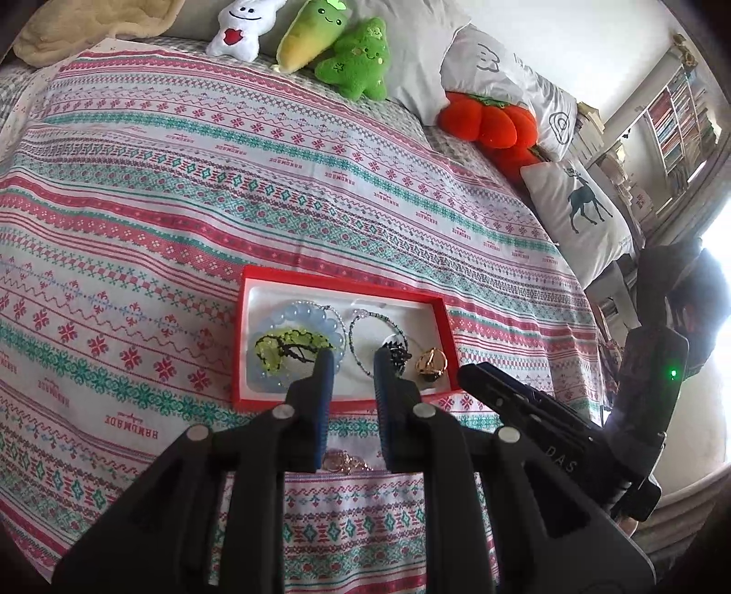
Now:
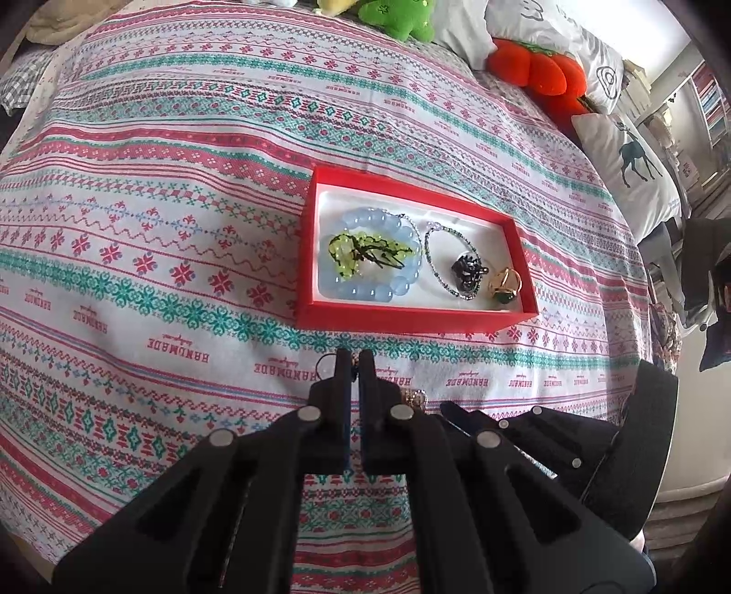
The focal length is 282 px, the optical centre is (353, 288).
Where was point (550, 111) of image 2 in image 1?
[499, 164]
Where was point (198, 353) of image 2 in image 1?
[148, 430]
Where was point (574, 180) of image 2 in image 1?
[518, 237]
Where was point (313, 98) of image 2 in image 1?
[254, 175]
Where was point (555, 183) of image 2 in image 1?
[497, 243]
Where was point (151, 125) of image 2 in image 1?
[103, 195]
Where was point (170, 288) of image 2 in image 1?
[121, 370]
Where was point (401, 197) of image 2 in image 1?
[329, 288]
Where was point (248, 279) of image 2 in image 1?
[189, 365]
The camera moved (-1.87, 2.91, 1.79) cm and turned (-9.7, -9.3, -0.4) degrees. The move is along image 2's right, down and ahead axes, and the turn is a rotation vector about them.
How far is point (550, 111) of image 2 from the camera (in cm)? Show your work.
In image 1: (499, 164)
Lens distortion: too large to triangulate
Depth ≈ 53.5 cm
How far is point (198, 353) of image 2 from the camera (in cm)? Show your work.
In image 1: (148, 430)
Lens distortion: too large to triangulate
Depth ≈ 14.6 cm
